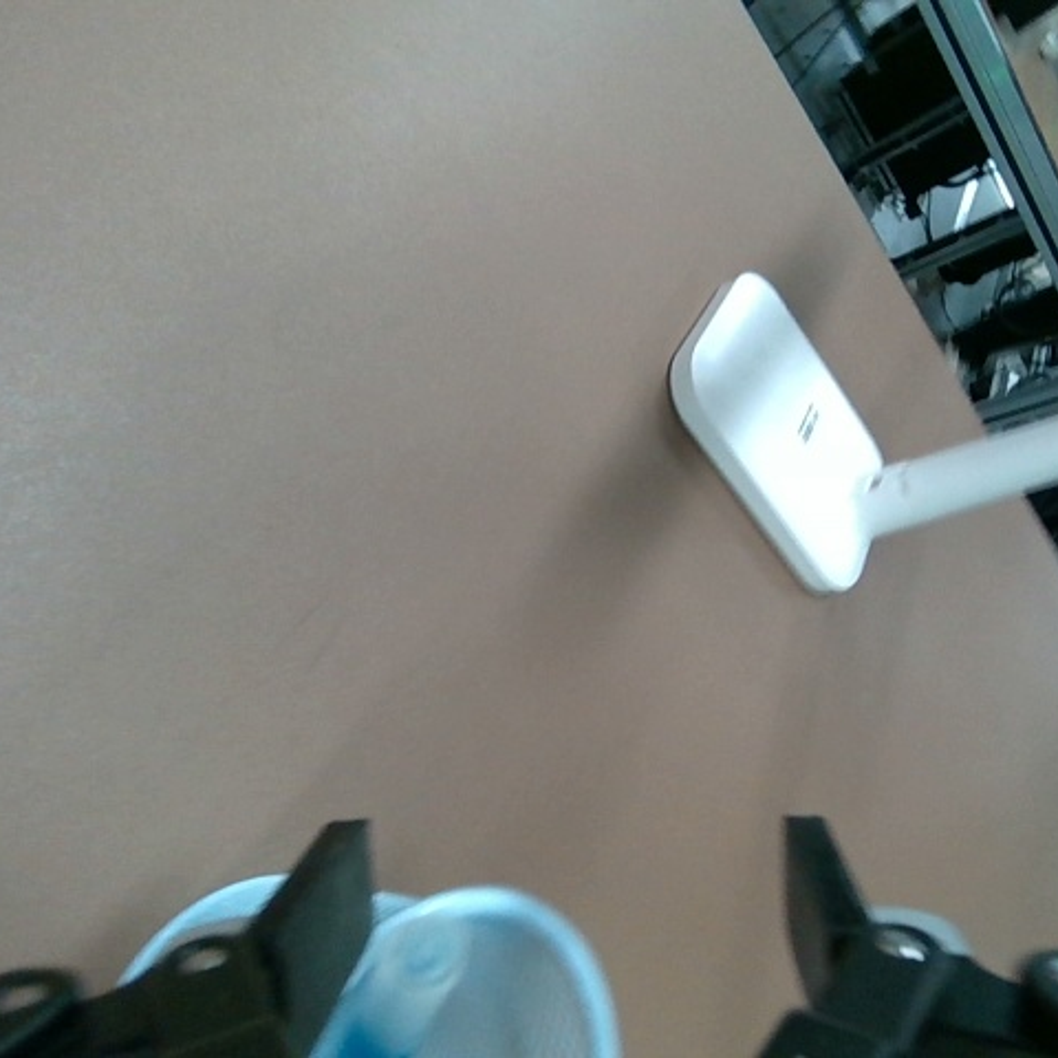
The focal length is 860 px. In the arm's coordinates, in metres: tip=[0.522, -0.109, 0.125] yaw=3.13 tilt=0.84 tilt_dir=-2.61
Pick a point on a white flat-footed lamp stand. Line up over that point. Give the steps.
White flat-footed lamp stand: at (772, 430)
Where the gripper would land: (294, 822)
Offset right in the picture ≈ 0.234 m
Offset up in the picture ≈ 0.188 m
Picture right, in the arm's axes = (cos(yaw), sin(yaw)) = (cos(3.13), sin(3.13)) = (-1.000, 0.012)
Picture up, in the arm's axes = (-sin(yaw), cos(yaw)) = (-0.012, -1.000)
Move = offset right · picture right + offset up · picture up = 0.234 · (-1.000, 0.012) + 0.188 · (-0.012, -1.000) = (-0.236, -0.185) m
Target = tip + move = (0.522, -0.109) + (-0.236, -0.185) = (0.286, -0.294) m
Length of the move = √((-0.236)² + (-0.185)²) = 0.300 m
Lined up already (within 0.02 m)? 0.300 ≥ 0.02, so no
